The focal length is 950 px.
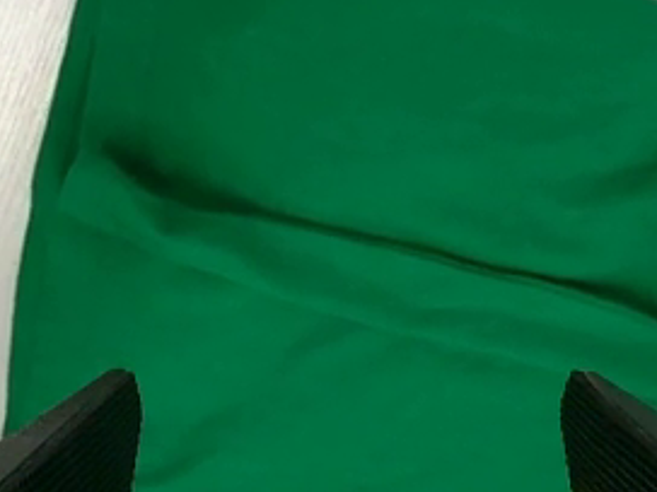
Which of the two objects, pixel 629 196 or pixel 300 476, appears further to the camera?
pixel 300 476

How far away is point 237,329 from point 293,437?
0.05 m

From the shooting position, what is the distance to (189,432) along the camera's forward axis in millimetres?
391

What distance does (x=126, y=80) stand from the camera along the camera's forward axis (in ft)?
1.09

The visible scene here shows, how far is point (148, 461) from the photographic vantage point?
39.7 centimetres

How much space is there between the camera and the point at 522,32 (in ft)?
1.03

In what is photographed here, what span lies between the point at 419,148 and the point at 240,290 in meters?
0.09

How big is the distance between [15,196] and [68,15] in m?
0.07

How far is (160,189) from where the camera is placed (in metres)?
0.34

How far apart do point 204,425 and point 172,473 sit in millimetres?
29

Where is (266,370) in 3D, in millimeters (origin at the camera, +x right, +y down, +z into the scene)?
(-24, 50, 377)

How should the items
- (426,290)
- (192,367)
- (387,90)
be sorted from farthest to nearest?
(192,367)
(426,290)
(387,90)

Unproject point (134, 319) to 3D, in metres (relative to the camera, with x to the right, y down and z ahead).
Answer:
(-0.076, 0.029, 0.373)

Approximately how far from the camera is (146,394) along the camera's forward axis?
1.263 ft

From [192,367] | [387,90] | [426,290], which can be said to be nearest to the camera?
[387,90]

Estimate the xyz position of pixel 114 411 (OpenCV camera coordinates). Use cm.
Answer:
(-3.0, 2.3, 13.4)

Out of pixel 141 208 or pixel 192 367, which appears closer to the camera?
pixel 141 208

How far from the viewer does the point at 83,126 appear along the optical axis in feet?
1.10

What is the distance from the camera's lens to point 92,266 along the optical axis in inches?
14.40

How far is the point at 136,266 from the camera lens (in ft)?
1.19

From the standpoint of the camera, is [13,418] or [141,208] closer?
[141,208]

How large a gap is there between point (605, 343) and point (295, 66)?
15.4cm

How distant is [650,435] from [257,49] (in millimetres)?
241
